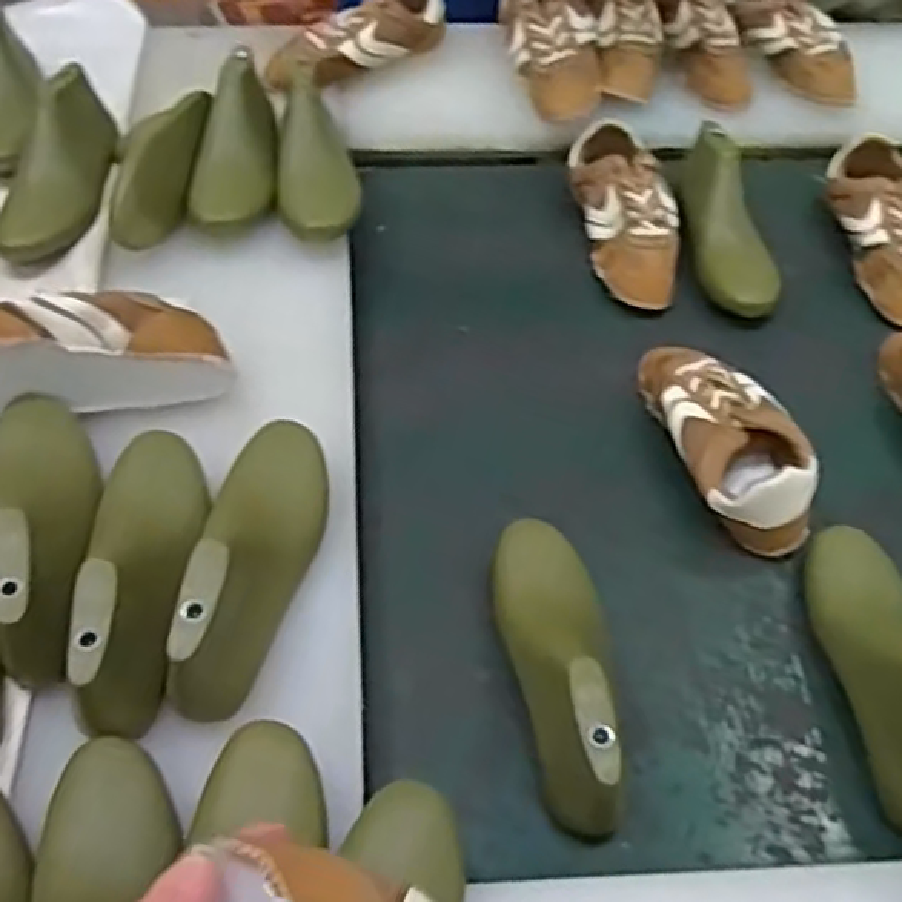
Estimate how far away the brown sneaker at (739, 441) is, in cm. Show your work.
Edges: (664, 347), (794, 553)
Actual size across the line of sight ≈ 21.6 cm
Size in the image = √((794 − 664)² + (553 − 347)²) = 244 px
Focal length ≈ 960 px
Depth = focal length × actual size ÷ size in the image = 960 × 21.6 ÷ 244 = 85.0 cm
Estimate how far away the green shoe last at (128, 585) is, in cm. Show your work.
Edges: (169, 433), (95, 736)
Actual size across the line of sight ≈ 22.4 cm
Size in the image = √((169 − 95)² + (736 − 433)²) = 312 px
Depth = focal length × actual size ÷ size in the image = 960 × 22.4 ÷ 312 = 68.9 cm
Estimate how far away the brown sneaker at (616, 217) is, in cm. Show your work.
Edges: (603, 121), (654, 313)
Actual size across the line of sight ≈ 21.4 cm
Size in the image = √((654 − 603)² + (313 − 121)²) = 199 px
Depth = focal length × actual size ÷ size in the image = 960 × 21.4 ÷ 199 = 103.2 cm
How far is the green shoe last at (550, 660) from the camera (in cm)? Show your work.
Edges: (521, 518), (608, 838)
Actual size across the line of sight ≈ 24.4 cm
Size in the image = √((608 − 521)² + (838 − 518)²) = 332 px
Depth = focal length × actual size ÷ size in the image = 960 × 24.4 ÷ 332 = 70.6 cm
